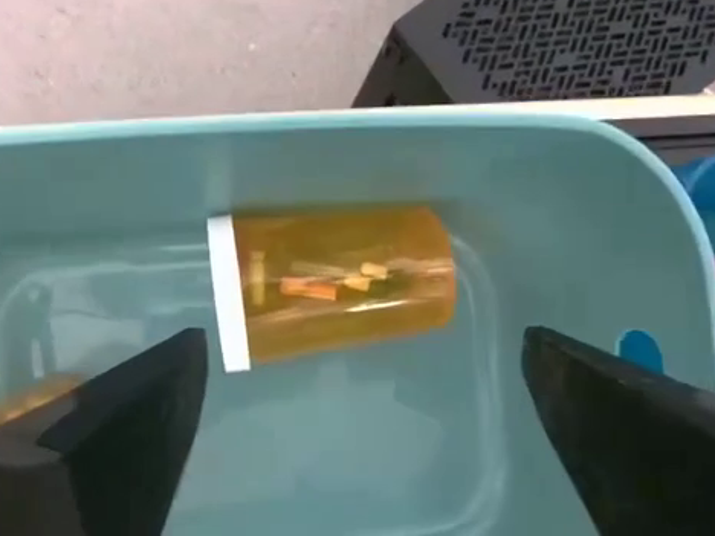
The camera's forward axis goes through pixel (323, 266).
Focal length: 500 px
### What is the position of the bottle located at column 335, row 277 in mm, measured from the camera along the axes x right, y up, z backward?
(3, -3, -140)

